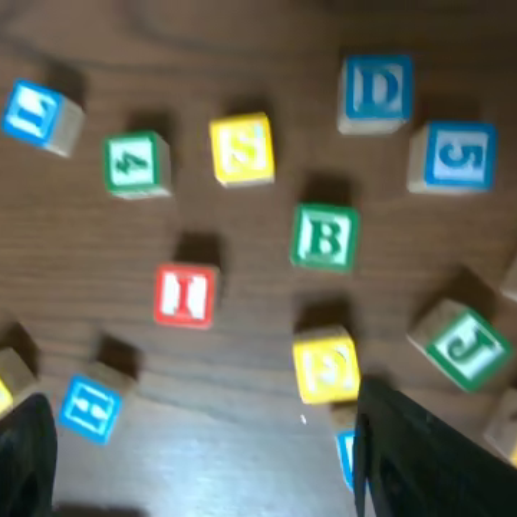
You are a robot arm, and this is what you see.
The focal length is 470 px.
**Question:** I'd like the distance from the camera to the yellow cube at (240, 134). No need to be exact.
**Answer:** 9 inches

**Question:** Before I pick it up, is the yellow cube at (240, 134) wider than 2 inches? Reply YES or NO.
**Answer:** NO

